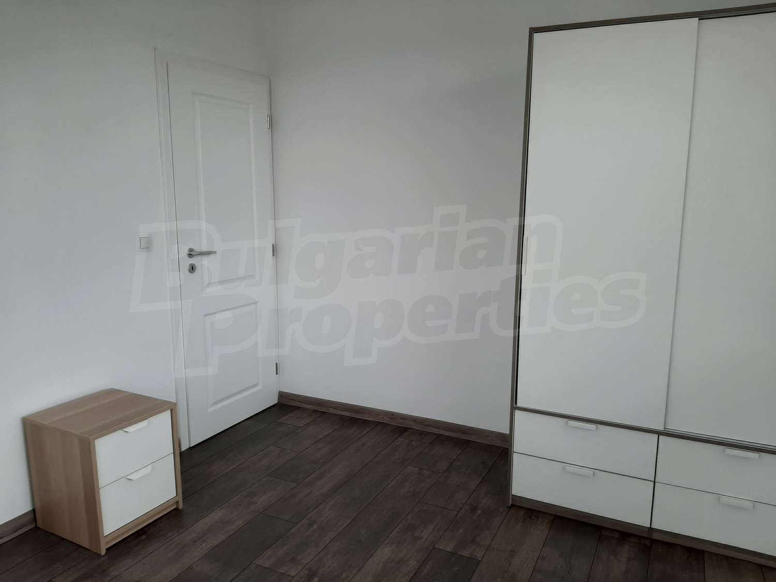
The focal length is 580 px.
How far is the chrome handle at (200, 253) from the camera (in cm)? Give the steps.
Edge pixels: (186, 253), (216, 253)
Actual span: about 16.3 cm
Span in the image = 216 - 186 = 30 px
Depth = focal length * actual span / span in the image = 580 * 16.3 / 30 = 315.1 cm
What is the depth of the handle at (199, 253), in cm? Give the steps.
Edge pixels: (186, 253), (216, 253)
Actual span: about 16.2 cm
Span in the image = 216 - 186 = 30 px
Depth = focal length * actual span / span in the image = 580 * 16.2 / 30 = 313.2 cm
